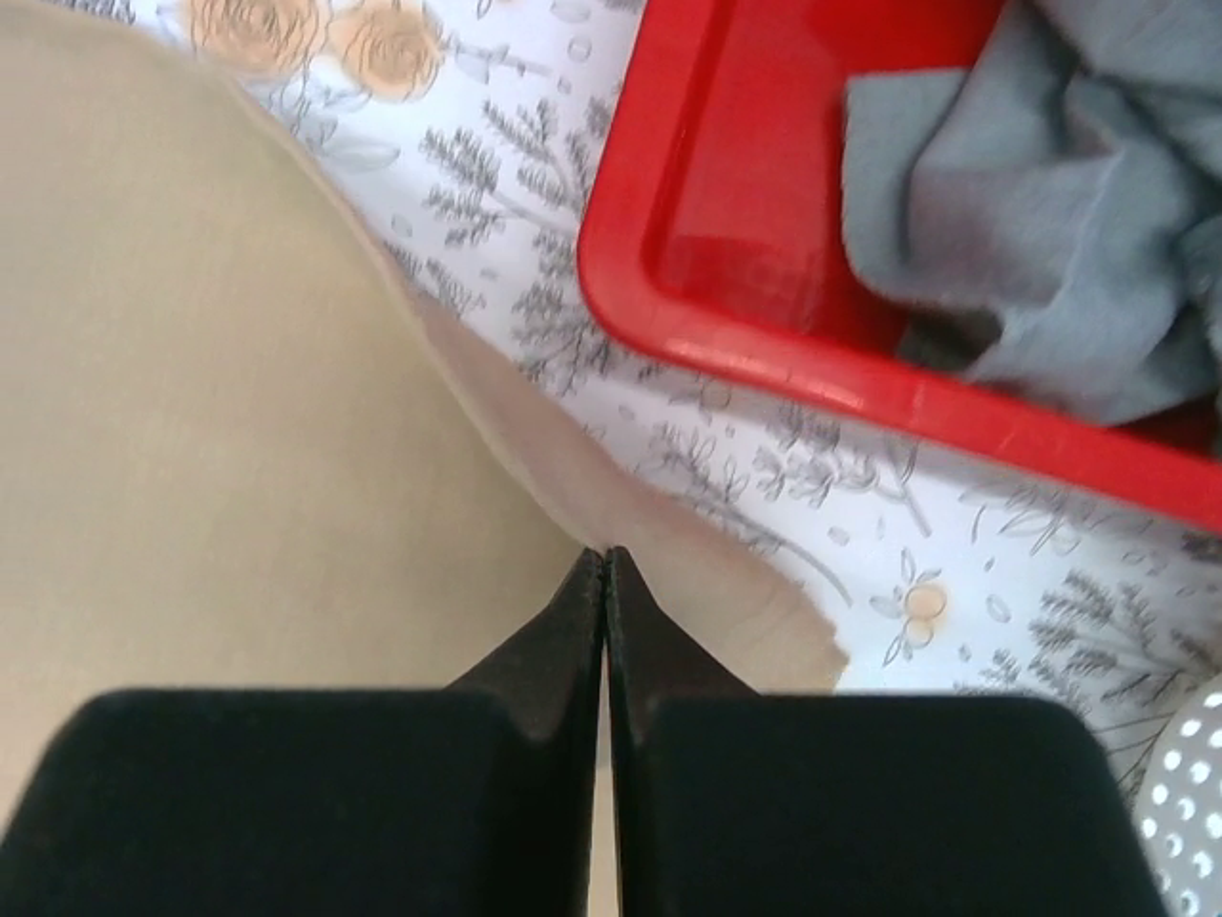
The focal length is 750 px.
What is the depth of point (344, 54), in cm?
21.8
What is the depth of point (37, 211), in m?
0.217
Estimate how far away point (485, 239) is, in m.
0.224
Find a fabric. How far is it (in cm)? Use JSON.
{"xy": [1037, 190], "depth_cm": 17.4}
